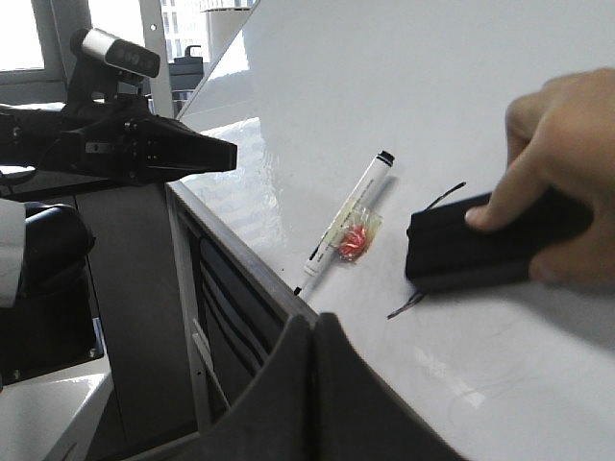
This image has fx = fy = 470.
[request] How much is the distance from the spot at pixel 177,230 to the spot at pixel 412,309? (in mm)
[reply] 745 mm
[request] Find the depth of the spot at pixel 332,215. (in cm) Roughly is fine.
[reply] 44 cm
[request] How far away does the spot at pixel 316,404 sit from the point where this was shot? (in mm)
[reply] 85 mm
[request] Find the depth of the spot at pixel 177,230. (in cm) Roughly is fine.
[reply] 98 cm
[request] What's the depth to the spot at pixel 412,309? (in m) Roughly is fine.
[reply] 0.33 m
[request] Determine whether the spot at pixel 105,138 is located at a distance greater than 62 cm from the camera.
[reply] no
